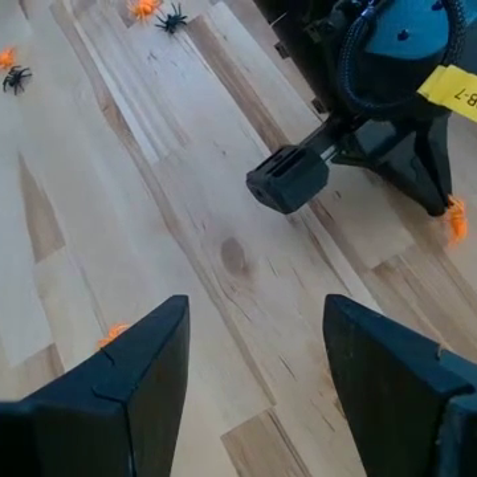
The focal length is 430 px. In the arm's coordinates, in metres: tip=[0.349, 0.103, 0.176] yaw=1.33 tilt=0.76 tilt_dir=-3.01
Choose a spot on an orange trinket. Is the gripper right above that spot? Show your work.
Orange trinket: at (455, 220)
Spot straight below the gripper: (332, 359)
Error right in the picture ≈ 0.086 m
Error up in the picture ≈ 0.086 m
Picture right, in the arm's axes = (cos(yaw), sin(yaw)) = (cos(1.33), sin(1.33)) = (0.238, 0.971)
Picture up, in the arm's axes = (-sin(yaw), cos(yaw)) = (-0.971, 0.238)
Move = error right · picture right + error up · picture up = 0.086 · (0.238, 0.971) + 0.086 · (-0.971, 0.238) = (-0.063, 0.104) m
Goal = tip + move = (0.349, 0.103) + (-0.063, 0.104) = (0.286, 0.207) m
Length of the move = √((-0.063)² + 0.104²) = 0.122 m
Lined up (within 0.02 m)? 0.122 ≥ 0.02, so no
